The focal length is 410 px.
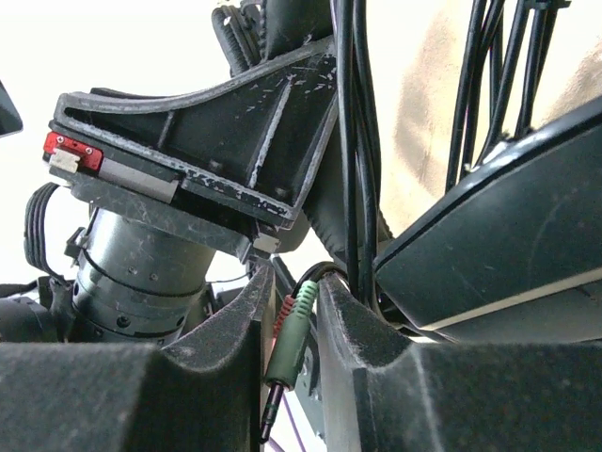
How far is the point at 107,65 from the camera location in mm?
522

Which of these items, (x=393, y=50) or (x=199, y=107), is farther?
(x=393, y=50)

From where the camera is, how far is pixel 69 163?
14.6 cm

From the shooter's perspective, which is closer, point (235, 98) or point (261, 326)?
point (261, 326)

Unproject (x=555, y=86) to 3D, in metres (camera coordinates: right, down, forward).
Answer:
(0.083, -0.045, 0.133)

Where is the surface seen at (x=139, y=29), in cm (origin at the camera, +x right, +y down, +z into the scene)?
(-20.3, -24.6, 51.3)

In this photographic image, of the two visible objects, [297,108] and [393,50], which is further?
[393,50]

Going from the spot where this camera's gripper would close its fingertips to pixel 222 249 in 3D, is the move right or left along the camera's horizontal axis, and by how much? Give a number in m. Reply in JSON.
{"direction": "left", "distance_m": 0.030}

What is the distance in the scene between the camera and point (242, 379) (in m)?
0.077

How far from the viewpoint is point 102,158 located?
15.3 cm

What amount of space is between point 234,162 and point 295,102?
36 mm

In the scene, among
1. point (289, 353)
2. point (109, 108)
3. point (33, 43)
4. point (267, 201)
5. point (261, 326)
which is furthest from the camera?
point (33, 43)

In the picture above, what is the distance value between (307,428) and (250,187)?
0.378 metres

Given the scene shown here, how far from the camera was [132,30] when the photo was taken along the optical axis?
1.674 feet

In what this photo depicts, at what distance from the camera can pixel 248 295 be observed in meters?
0.113

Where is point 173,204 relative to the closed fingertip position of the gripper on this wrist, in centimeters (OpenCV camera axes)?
(-4.9, -2.6, 1.3)

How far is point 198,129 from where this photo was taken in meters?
0.165

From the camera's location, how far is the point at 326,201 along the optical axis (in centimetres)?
18.2

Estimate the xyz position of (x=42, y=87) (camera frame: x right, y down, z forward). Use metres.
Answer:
(-0.323, -0.173, 0.508)

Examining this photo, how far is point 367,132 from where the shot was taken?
0.113 meters

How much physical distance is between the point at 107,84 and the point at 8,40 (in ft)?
0.362

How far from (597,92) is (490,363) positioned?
0.410ft

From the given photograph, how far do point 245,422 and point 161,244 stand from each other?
0.106 m

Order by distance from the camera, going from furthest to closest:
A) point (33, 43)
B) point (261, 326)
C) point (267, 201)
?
point (33, 43)
point (267, 201)
point (261, 326)

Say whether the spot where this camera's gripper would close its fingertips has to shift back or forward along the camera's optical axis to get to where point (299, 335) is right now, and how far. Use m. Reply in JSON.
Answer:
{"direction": "back", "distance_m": 0.019}

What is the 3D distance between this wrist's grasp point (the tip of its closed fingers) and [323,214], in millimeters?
43

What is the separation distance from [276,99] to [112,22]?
1.447ft
